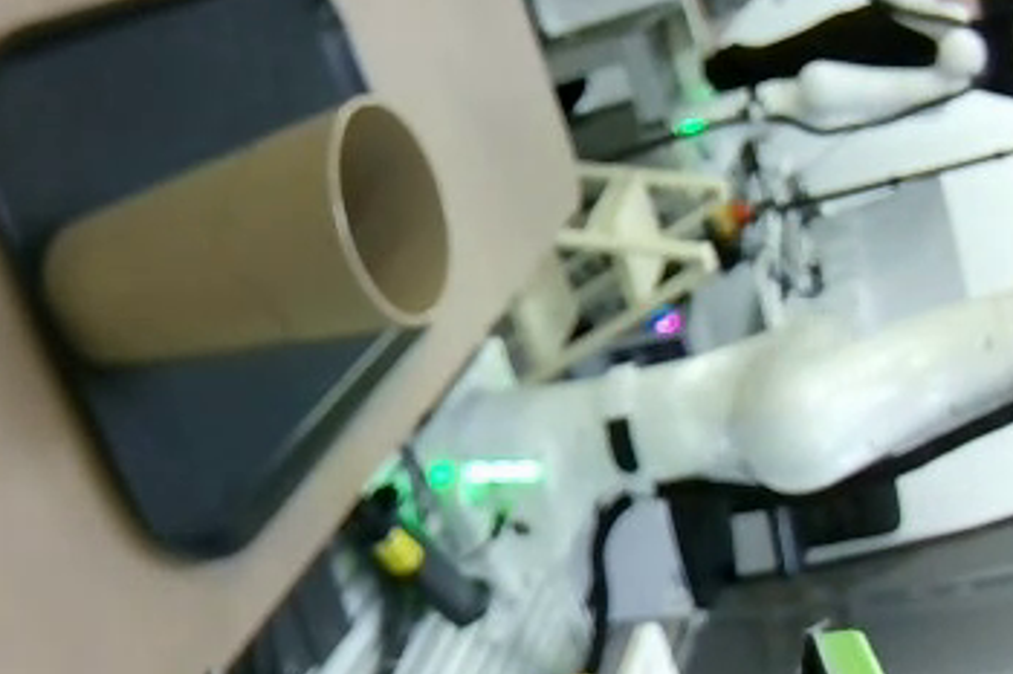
[request] Is the cup to the left or right of the black tray near 125,94 in the image?
[reply] Right.
[request] Looking at the gripper camera image, is the cup wider than 0.11 meters? True or false?
[reply] False.
[request] can you tell me if the black tray near 125,94 is down or up from the cup in the picture?
[reply] Up.
